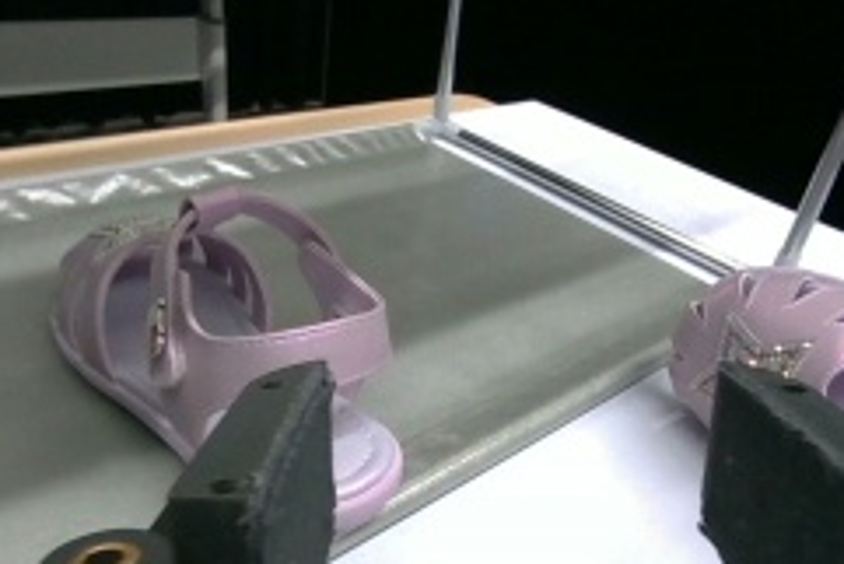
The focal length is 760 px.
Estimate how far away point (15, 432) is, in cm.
24.2
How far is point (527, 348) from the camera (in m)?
0.32
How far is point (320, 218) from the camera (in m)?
0.39
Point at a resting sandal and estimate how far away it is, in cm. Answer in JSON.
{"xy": [169, 341], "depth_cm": 20.3}
